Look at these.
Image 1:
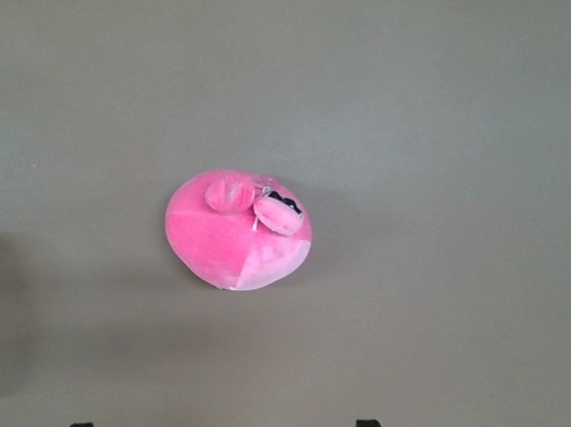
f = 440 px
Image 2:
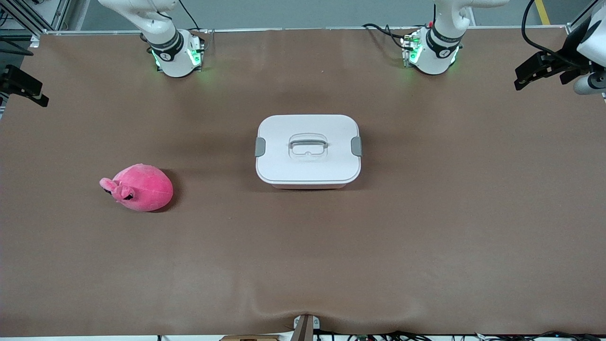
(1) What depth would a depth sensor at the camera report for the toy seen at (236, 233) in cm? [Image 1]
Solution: Estimated at 49.4 centimetres.
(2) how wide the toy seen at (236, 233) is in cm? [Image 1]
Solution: That'd be about 18.3 centimetres.
